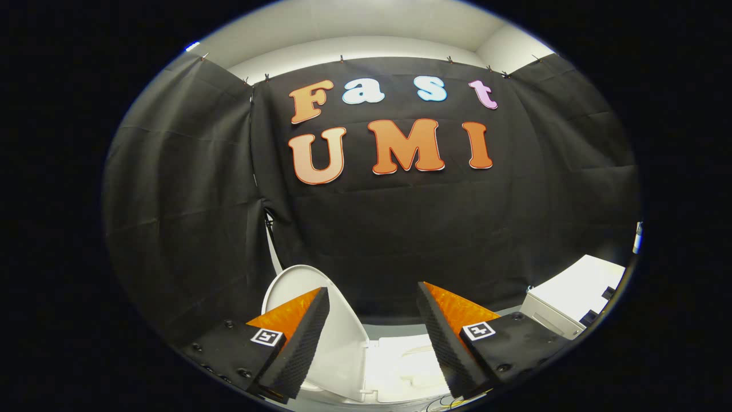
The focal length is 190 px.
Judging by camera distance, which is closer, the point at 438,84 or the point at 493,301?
the point at 438,84

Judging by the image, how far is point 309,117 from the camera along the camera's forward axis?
37.83 inches

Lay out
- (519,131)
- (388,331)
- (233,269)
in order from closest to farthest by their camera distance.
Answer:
(233,269), (519,131), (388,331)

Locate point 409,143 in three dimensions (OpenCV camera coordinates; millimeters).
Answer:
(211, -442, 956)

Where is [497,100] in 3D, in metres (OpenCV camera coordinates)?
(0.943, -0.975, 0.901)

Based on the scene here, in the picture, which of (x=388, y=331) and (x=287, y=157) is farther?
(x=388, y=331)

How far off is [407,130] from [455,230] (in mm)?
710

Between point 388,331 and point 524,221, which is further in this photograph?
point 388,331

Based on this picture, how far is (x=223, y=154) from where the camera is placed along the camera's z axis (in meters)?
0.71

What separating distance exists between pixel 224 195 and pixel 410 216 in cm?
101.7

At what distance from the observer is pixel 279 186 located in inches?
41.67

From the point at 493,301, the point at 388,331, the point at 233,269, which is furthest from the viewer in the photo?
the point at 388,331

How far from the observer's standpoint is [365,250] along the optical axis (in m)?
1.10

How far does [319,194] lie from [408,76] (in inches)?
43.53

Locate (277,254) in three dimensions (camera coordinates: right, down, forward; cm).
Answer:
(-63.5, 31.9, 112.7)

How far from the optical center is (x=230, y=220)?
0.77m

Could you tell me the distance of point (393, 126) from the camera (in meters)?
0.95

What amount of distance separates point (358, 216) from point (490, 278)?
1.03 metres

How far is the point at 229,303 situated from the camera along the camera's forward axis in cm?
63.0

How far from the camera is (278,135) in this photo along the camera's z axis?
0.99m

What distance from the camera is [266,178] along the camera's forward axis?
3.294ft

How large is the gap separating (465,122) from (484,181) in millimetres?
440

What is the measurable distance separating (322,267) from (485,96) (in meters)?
1.85
